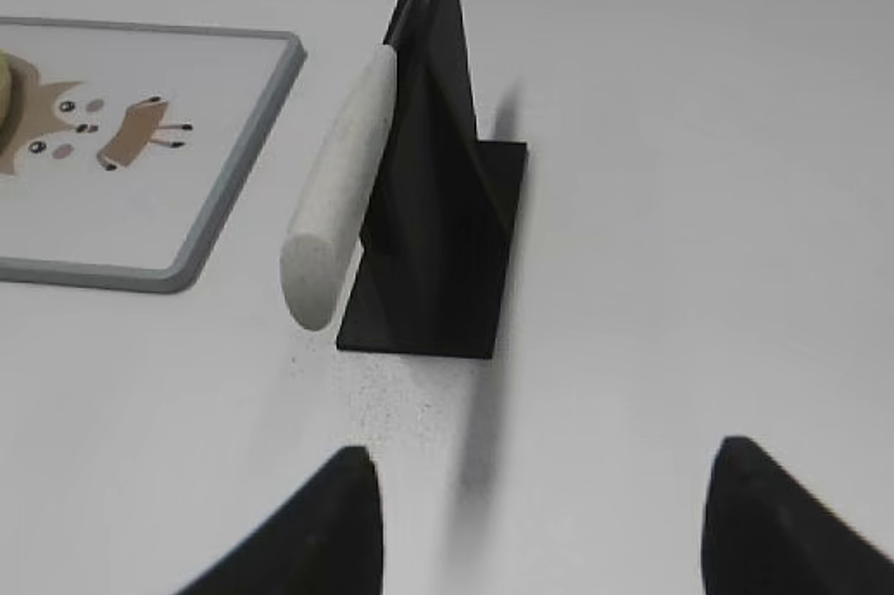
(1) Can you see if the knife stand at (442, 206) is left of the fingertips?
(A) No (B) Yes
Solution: (B) Yes
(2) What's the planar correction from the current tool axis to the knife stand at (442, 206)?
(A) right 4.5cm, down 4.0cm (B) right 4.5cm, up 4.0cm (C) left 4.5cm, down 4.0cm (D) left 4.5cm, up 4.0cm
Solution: (C) left 4.5cm, down 4.0cm
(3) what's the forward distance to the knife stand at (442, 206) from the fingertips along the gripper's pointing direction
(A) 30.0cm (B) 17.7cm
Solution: (A) 30.0cm
